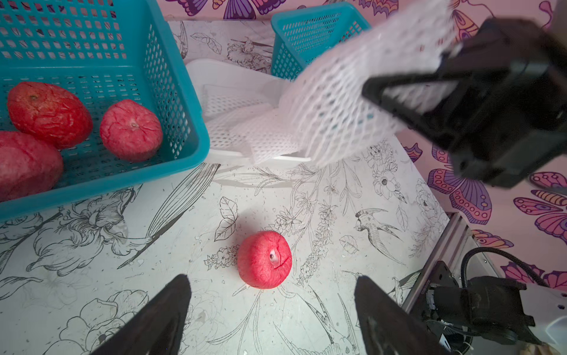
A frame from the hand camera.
What width must the gripper clear to close on the bare round red apple at (264, 253)? A rough figure will do. Roughly 7 cm.
When you look at this photo, can you tell me which of the two, the bare round red apple at (264, 253) or the teal plastic basket at (95, 47), is positioned farther away from the camera that took it? The teal plastic basket.
What distance is there between the teal plastic basket at (95, 47) and the bare round red apple at (264, 253)? A rough figure will do. Roughly 37 cm.
